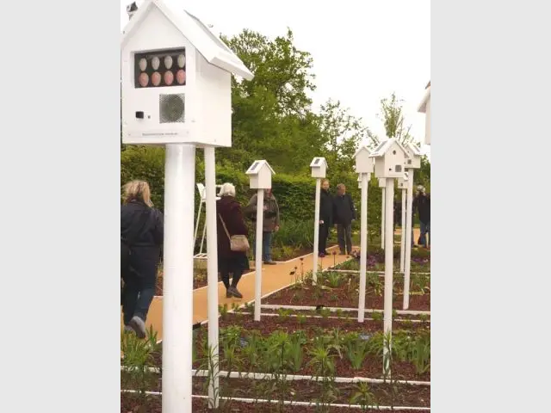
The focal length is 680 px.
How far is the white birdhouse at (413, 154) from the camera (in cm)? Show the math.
Opposite edges: (412, 143), (413, 169)
Real size ≈ 33.0 cm
Size in the image = √((413 − 412)² + (169 − 143)²) = 26 px
Depth = focal length × real size / size in the image = 680 × 33.0 / 26 = 863.1 cm
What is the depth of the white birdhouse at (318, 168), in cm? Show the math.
Opposite edges: (317, 156), (317, 178)
Real size ≈ 33.9 cm
Size in the image = 178 − 156 = 22 px
Depth = focal length × real size / size in the image = 680 × 33.9 / 22 = 1047.8 cm
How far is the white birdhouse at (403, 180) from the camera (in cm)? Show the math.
Opposite edges: (405, 171), (403, 189)
Real size ≈ 30.4 cm
Size in the image = √((405 − 403)² + (189 − 171)²) = 18 px
Depth = focal length × real size / size in the image = 680 × 30.4 / 18 = 1148.4 cm
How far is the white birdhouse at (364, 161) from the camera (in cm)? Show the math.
Opposite edges: (364, 146), (364, 173)
Real size ≈ 33.0 cm
Size in the image = 173 − 146 = 27 px
Depth = focal length × real size / size in the image = 680 × 33.0 / 27 = 831.1 cm
